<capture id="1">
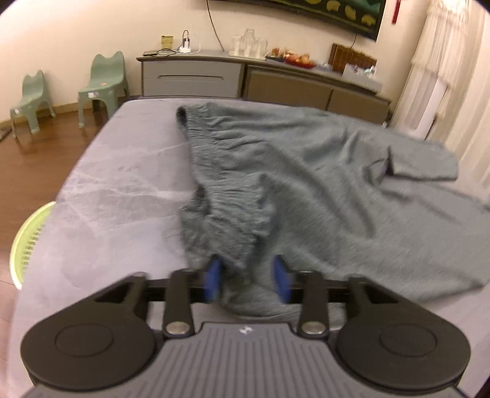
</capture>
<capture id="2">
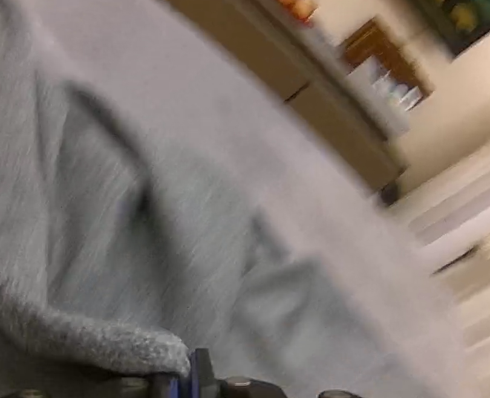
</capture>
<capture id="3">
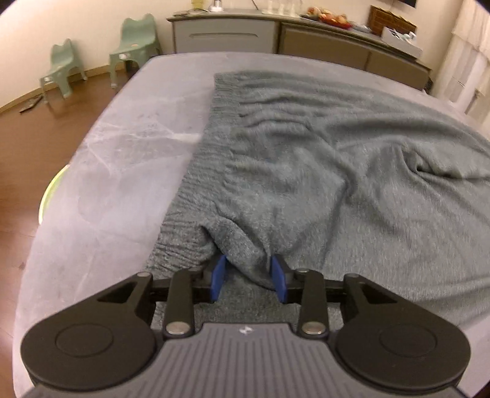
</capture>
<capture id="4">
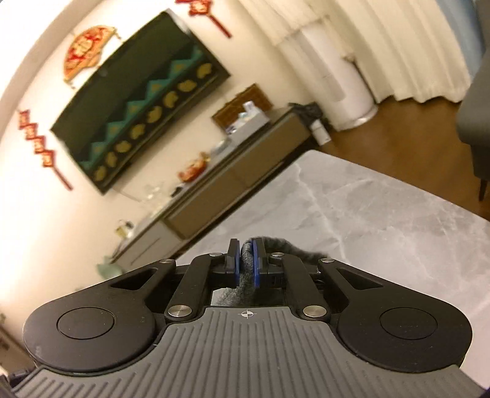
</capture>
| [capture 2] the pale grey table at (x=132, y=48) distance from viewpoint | 43 cm |
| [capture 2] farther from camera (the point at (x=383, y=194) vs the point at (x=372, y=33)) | The point at (x=383, y=194) |
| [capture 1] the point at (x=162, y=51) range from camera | 116 cm |
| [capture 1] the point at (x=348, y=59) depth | 141 cm |
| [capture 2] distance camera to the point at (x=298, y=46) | 147 cm |
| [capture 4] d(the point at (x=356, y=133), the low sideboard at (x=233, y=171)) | 90 cm |
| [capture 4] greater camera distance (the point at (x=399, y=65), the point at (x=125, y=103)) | The point at (x=125, y=103) |
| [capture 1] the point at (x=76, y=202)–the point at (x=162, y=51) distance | 140 cm |
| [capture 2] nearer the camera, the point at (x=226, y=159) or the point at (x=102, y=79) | The point at (x=102, y=79) |
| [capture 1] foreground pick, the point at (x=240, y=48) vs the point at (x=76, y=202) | The point at (x=76, y=202) |
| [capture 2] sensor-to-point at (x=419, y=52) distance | 181 cm |
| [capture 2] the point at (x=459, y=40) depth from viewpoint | 168 cm |
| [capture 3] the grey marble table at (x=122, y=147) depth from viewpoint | 25 cm |
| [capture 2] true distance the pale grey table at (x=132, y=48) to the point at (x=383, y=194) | 182 cm |
